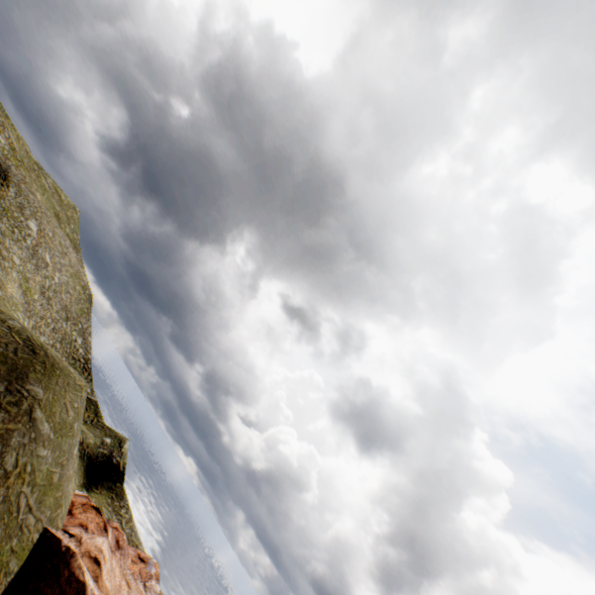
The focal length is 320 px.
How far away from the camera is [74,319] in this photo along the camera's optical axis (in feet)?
160

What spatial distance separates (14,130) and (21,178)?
12.8m

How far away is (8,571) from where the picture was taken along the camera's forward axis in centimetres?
1653

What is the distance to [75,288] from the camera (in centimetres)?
5200

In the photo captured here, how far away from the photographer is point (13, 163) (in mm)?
44490

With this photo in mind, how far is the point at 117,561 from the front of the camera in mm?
24512

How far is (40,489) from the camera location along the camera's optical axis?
748 inches

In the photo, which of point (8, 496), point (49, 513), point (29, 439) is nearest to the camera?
point (8, 496)

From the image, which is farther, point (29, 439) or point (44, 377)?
point (44, 377)

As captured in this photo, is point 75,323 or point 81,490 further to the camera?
point 75,323

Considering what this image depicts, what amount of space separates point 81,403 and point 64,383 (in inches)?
92.7

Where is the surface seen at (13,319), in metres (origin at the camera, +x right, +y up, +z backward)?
(-21.31, -1.67, -23.36)

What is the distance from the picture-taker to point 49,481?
19.8m

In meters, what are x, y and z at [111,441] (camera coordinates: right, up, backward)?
(-23.52, -18.05, -39.07)

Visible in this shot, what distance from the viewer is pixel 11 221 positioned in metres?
37.4

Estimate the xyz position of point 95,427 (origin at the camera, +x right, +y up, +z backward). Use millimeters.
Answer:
(-26265, -16807, -40256)

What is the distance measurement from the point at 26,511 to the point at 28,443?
12.5ft

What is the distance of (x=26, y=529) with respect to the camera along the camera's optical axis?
17786 mm

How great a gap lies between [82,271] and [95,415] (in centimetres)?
3069

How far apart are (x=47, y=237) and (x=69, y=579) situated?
42227 mm

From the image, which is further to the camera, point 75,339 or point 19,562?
point 75,339

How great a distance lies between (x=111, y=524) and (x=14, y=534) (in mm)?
11964

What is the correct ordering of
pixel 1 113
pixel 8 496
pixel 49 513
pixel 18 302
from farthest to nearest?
1. pixel 1 113
2. pixel 18 302
3. pixel 49 513
4. pixel 8 496
